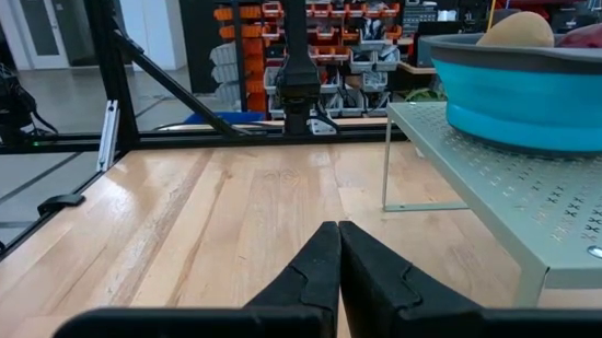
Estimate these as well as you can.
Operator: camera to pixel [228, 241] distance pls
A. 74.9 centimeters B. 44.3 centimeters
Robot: B
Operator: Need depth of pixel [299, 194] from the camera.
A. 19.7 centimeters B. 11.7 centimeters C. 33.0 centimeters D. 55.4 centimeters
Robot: D
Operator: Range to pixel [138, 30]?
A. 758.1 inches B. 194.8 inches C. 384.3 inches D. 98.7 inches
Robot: B
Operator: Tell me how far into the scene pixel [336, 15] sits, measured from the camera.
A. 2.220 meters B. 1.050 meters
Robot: A
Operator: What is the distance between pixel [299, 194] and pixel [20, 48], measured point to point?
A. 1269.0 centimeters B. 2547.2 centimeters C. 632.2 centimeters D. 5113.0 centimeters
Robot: C
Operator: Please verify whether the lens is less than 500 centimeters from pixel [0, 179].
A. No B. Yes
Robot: B
